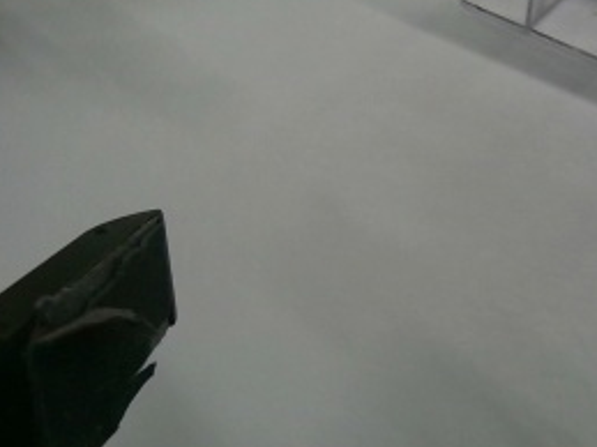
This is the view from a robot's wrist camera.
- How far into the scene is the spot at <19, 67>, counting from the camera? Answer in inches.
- 12 in
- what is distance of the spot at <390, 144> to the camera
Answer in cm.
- 21 cm
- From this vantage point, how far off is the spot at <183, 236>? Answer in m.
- 0.22 m
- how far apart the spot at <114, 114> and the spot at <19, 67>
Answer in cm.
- 8 cm
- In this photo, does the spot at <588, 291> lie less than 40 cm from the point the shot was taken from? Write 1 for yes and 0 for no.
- 1
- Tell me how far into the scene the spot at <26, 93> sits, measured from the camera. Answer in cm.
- 29 cm
